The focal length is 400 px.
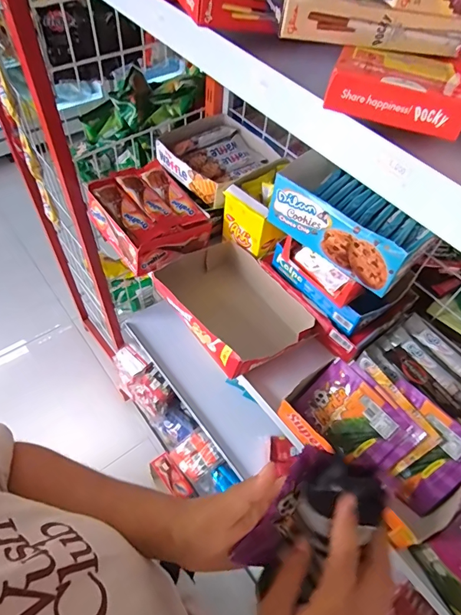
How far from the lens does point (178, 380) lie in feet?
3.961

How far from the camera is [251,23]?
0.978 ft

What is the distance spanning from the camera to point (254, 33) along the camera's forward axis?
12.03 inches

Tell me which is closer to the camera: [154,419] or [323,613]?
[323,613]

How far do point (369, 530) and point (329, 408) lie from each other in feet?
0.804

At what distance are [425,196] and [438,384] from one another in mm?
407

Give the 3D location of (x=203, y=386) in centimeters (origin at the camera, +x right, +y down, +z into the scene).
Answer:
(-8.2, 23.8, 120.0)

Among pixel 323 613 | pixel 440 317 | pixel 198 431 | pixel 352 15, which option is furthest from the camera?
pixel 198 431

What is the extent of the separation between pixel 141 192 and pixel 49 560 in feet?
1.852

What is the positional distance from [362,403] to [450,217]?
1.110ft

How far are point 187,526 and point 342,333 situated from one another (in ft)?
1.211

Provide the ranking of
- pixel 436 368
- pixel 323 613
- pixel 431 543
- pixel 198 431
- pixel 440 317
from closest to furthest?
pixel 323 613 < pixel 431 543 < pixel 436 368 < pixel 440 317 < pixel 198 431

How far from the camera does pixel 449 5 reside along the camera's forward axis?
243mm

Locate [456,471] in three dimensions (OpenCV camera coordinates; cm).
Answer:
(26.5, 19.2, 47.0)

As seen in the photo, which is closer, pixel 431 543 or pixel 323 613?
pixel 323 613

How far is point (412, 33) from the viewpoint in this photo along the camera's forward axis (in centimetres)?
25.7

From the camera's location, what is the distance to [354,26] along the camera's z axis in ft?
0.820

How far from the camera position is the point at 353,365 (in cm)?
53.7

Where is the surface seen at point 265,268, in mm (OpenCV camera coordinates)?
(57, -64, 649)

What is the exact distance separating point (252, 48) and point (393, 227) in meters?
0.292

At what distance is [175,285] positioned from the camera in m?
0.641

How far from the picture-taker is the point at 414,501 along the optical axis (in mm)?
495
